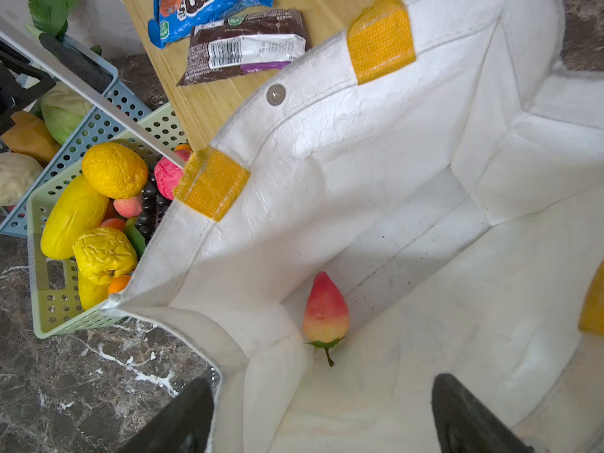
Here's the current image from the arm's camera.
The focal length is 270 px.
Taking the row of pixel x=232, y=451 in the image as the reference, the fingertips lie above it.
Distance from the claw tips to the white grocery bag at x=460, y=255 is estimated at 0.262 meters.
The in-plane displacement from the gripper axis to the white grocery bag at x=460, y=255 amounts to 0.159 meters right and 0.066 meters down.
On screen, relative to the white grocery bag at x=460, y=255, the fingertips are lower.
